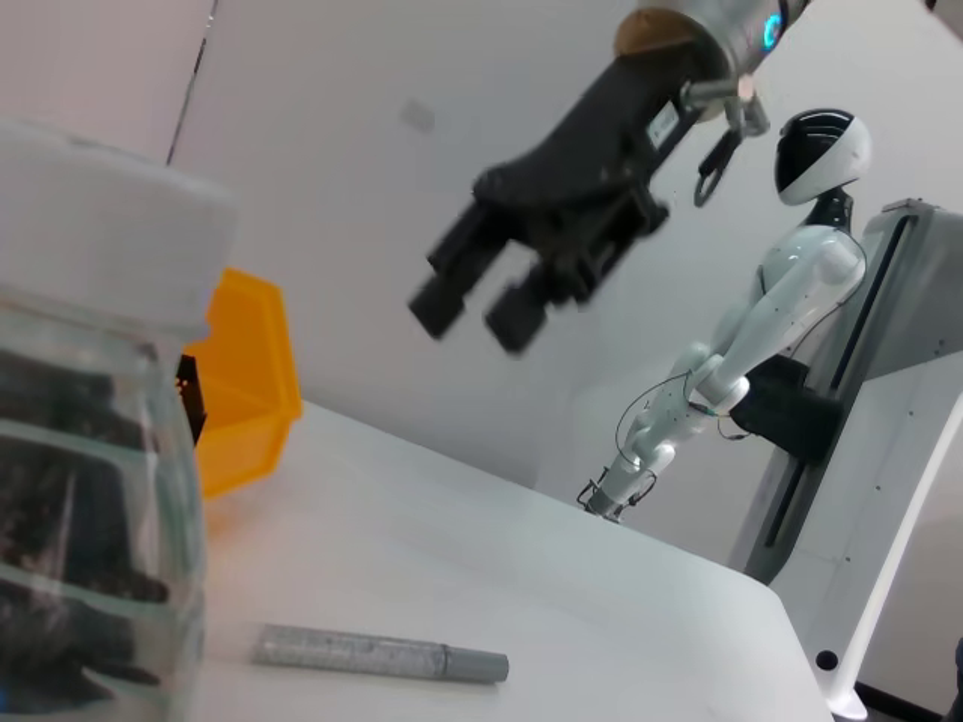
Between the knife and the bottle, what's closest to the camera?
The bottle.
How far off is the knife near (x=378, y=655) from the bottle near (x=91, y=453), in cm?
28.7cm.
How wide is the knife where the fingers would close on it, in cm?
1.5cm.
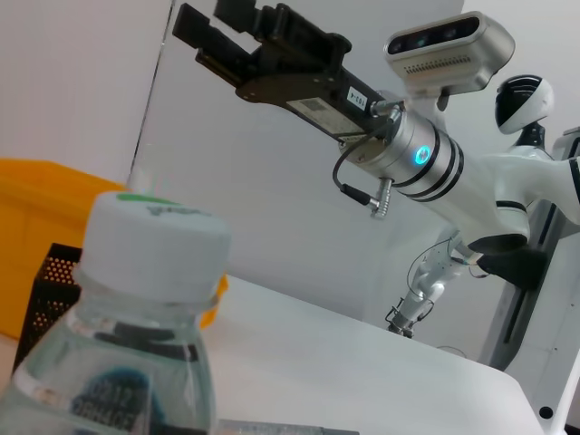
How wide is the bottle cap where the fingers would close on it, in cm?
3.1cm.
